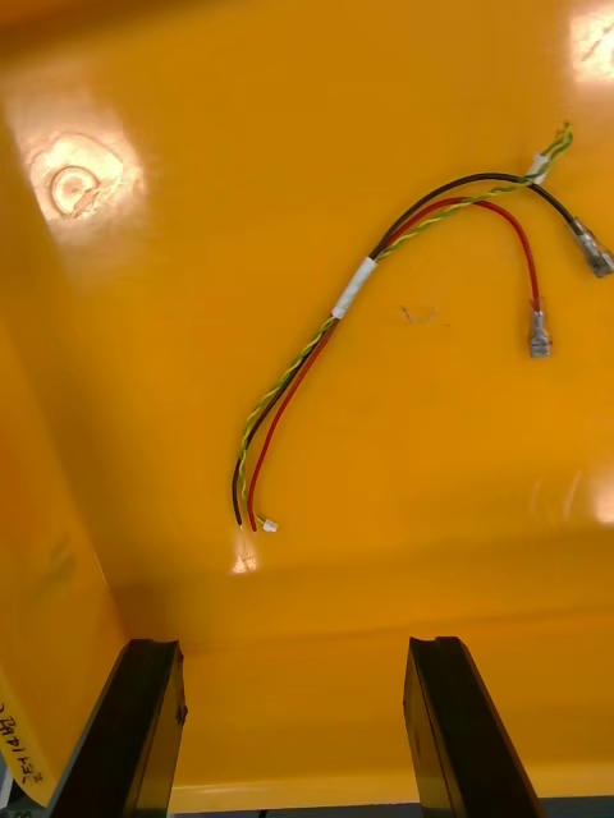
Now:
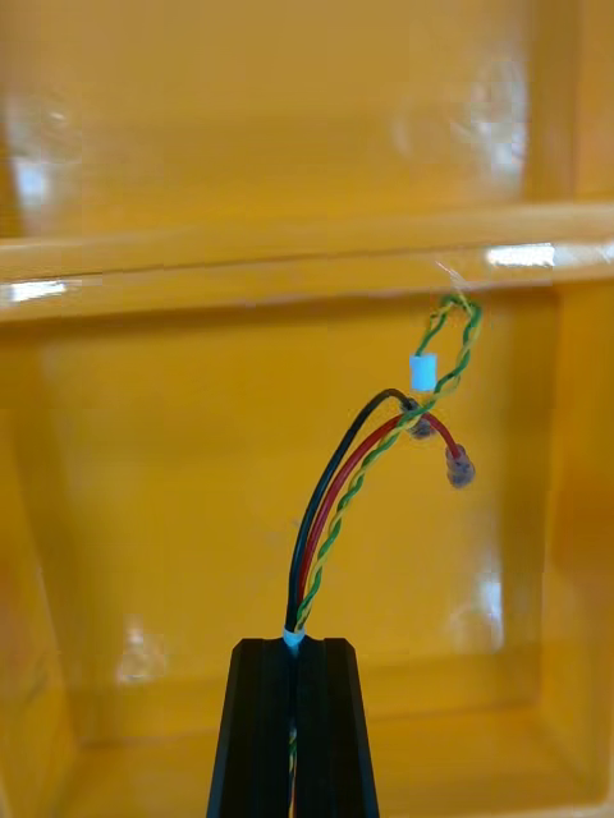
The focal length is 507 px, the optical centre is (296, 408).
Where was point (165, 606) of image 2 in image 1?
[212, 462]
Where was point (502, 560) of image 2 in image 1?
out of view
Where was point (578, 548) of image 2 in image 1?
out of view
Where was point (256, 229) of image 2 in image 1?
out of view
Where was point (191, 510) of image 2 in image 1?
[227, 311]
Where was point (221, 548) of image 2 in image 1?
[279, 367]
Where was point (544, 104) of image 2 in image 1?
out of view
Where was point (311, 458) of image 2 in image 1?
[400, 199]
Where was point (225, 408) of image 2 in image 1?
[255, 131]
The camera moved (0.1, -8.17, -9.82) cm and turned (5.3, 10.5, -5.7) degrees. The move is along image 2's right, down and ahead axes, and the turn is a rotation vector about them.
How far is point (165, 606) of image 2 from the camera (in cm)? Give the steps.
Match in image 1: (212, 462)
Lens distortion: small
Corrected for the turn = (212, 462) rotated by (-5.3, -10.5, 5.7) degrees = (103, 500)
Disparity in y = 500 - 606 = -106 px
Pixels from centre = 500 - 408 = 92 px
Depth = (focal length * move down - pixels from centre * move ahead) / disparity = (507 * (-8.17) - 92 * (-9.82)) / (-106) = (-4142.19 - (-903.44)) / (-106) = -3238.75 / (-106) = 30.6 cm
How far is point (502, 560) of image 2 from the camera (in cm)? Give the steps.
Match in image 1: out of view, so can't triangulate
Estimated depth ~ 30.6 cm
